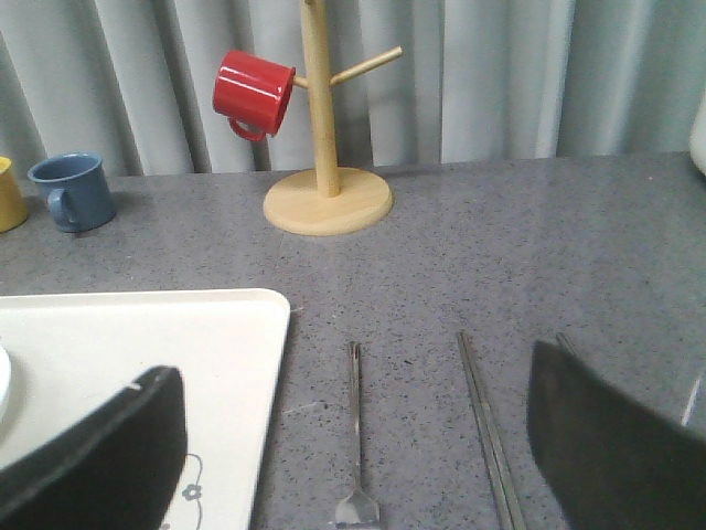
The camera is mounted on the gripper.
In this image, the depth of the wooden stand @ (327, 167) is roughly 600 mm.
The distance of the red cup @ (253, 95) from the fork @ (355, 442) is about 340 mm.
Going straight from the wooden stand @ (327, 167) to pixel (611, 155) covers 369 mm.
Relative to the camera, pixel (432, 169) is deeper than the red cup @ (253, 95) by 159 mm.
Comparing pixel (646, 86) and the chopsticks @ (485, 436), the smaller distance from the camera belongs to the chopsticks @ (485, 436).
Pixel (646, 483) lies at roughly 76 mm from the camera.
